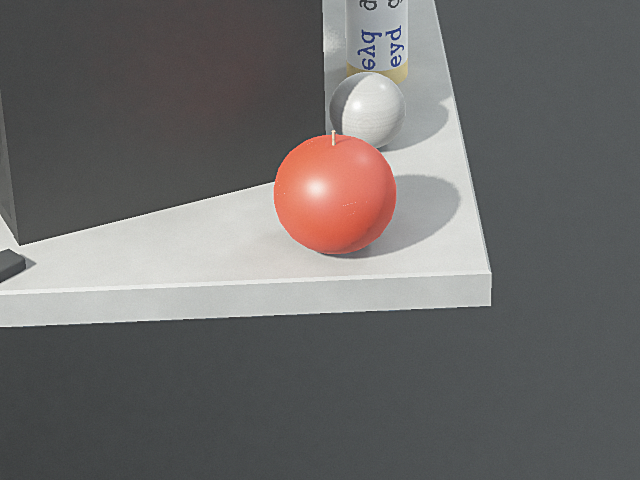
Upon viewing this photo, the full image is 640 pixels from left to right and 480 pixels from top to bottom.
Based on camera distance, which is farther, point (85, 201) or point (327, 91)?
point (327, 91)

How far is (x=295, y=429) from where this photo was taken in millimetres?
2232

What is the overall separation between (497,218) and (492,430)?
446 millimetres

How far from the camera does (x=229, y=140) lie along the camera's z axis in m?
1.42

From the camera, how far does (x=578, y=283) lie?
8.090 ft

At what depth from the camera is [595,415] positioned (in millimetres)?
2241

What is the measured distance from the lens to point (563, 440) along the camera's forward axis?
7.232ft

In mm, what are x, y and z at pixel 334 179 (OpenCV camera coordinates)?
(10, -40, 1327)

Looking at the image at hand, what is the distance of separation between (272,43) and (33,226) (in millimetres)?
208

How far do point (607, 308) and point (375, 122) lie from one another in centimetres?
101.9

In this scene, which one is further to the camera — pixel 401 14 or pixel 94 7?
pixel 401 14

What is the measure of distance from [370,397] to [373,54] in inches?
30.98

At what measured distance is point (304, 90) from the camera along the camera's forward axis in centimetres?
143.1

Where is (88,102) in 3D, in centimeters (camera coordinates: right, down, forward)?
(-15.6, -9.3, 136.1)

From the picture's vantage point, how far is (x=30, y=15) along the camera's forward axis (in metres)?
1.31

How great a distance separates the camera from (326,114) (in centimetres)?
154.2

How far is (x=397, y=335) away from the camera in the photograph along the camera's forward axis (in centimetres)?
238.1

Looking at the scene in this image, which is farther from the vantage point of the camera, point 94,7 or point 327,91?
point 327,91

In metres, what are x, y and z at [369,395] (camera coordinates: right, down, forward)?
(0.056, 0.176, 2.282)

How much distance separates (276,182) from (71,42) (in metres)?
0.17

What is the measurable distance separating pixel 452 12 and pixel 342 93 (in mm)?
1673
